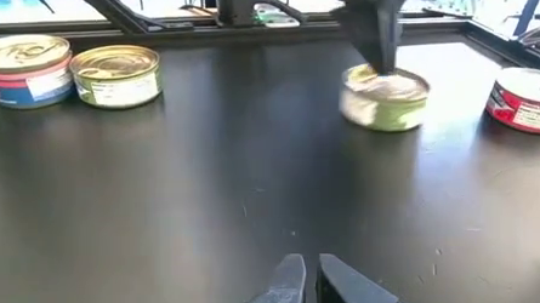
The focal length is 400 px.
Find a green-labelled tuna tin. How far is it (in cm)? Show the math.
Position in the image: (382, 99)
Edges: (341, 93), (425, 104)
Size in pixels = sqrt((425 - 341)**2 + (104 - 93)**2) = 85 px
True size ~ 8.1 cm
Distance from the camera = focal length * true size / size in pixels = 400 * 8.1 / 85 = 38.1 cm
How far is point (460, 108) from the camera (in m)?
0.429
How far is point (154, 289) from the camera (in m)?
0.231
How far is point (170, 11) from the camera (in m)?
0.569
